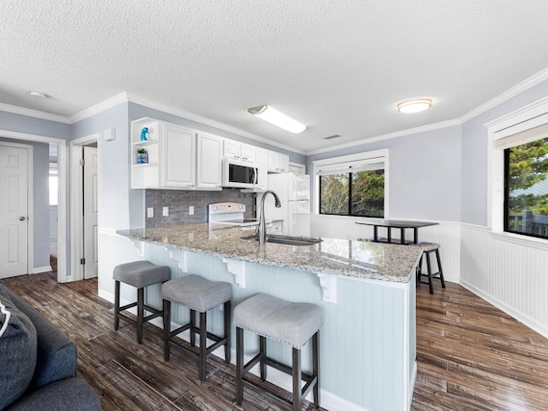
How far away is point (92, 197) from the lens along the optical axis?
4.07 meters

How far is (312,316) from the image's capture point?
4.91ft

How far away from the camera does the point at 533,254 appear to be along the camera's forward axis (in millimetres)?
2745

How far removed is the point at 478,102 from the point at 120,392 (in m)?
4.49

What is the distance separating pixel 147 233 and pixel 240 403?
171 centimetres

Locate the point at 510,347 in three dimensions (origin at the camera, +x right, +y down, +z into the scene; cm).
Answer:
(199, 120, 236)

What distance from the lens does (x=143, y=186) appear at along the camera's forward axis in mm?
2952

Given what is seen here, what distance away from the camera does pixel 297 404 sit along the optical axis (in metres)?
1.42

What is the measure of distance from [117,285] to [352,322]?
2086 millimetres

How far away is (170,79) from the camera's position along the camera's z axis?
8.53 ft

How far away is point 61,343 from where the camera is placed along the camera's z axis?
0.92 m

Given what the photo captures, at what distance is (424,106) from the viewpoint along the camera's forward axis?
318 centimetres

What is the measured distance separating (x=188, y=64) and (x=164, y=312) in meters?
2.07

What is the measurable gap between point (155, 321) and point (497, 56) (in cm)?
381

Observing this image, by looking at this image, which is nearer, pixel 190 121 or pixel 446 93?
pixel 446 93

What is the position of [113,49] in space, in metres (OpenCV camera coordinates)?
(-1.26, -1.22, 2.06)

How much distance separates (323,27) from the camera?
72.9 inches

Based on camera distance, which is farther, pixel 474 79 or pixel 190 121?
pixel 190 121

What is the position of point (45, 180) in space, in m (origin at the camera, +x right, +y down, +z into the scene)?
(-3.82, -0.42, 4.38)

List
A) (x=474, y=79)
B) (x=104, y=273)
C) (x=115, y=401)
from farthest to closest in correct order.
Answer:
(x=104, y=273) → (x=474, y=79) → (x=115, y=401)

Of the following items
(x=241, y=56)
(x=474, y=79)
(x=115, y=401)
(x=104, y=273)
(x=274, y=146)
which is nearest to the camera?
(x=115, y=401)

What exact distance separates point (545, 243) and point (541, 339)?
859 millimetres

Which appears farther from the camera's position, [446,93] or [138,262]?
[446,93]
